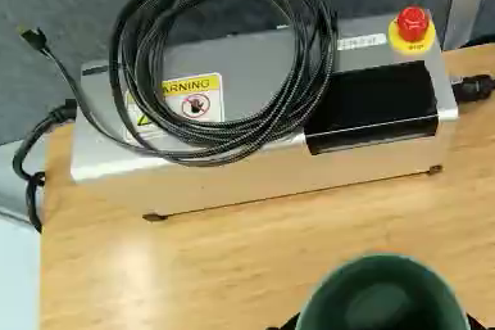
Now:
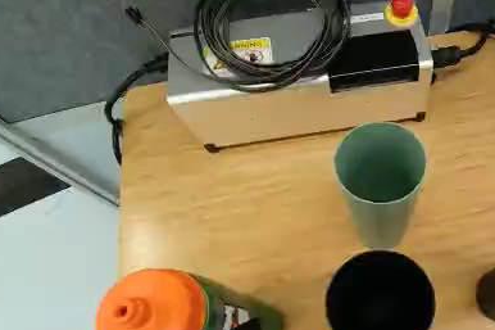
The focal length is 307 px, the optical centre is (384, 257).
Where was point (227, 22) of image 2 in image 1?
[161, 50]
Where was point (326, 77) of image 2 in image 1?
[302, 136]
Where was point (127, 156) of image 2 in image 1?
[48, 225]
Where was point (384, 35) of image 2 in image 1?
[386, 70]
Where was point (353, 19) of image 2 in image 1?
[341, 45]
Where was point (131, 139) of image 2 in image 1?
[53, 201]
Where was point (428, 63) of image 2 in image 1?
[451, 112]
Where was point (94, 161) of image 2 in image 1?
hidden
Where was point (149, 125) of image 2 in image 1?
hidden
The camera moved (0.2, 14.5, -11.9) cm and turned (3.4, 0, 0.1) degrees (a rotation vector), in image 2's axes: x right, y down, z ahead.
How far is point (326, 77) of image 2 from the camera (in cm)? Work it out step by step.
In image 1: (302, 136)
Lens distortion: small
With the camera's turn undone = (302, 136) rotated by (-3.4, 0, -0.1) degrees = (304, 157)
Disparity in y = 157 - 77 = 80 px
Pixels from centre = 157 - 257 = -100 px
Depth = (focal length * move down - pixels from centre * move ahead) / disparity = (307 * 14.5 - (-100) * (-11.9)) / 80 = (4451.5 - 1190) / 80 = 3261.5 / 80 = 40.8 cm
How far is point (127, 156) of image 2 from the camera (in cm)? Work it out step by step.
In image 1: (48, 225)
Lens distortion: too large to triangulate
Depth by eye: about 48.4 cm
